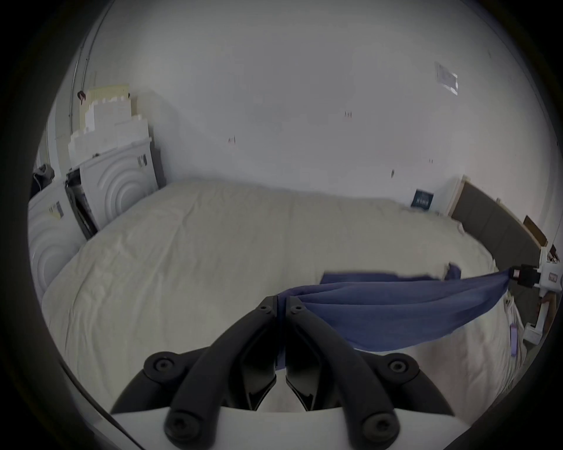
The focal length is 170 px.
Weighing pixel (412, 208) against pixel (403, 109) for camera distance, the nearer is pixel (403, 109).
Relative to the camera, pixel (428, 211) sits at a depth of 82 cm.
Of the two, pixel (283, 272) and pixel (409, 137), the farther is pixel (409, 137).
As far as I can tell, pixel (186, 100) is 75 cm from the camera.
The camera is separated from pixel (157, 266) by 38 cm.
